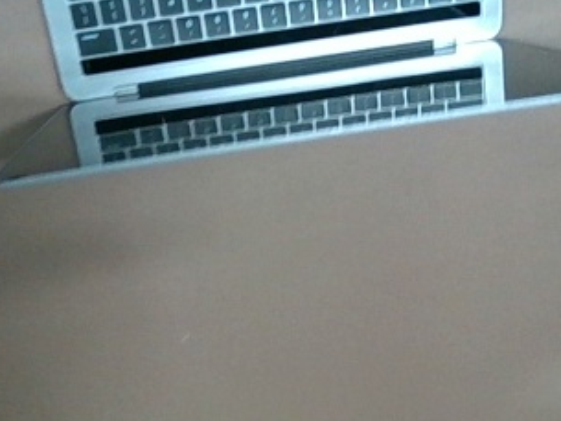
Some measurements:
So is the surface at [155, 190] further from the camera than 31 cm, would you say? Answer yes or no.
yes

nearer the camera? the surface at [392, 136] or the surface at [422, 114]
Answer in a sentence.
That's the surface at [422, 114].

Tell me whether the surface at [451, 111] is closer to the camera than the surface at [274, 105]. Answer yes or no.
yes

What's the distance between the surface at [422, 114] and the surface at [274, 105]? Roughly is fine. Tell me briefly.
10 cm

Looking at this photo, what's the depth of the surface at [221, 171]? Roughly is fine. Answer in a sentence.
The camera is 51 cm from the surface at [221, 171].

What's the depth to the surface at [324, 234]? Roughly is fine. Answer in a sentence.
The camera is 54 cm from the surface at [324, 234].

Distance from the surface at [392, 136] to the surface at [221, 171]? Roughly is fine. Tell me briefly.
13 cm or so.

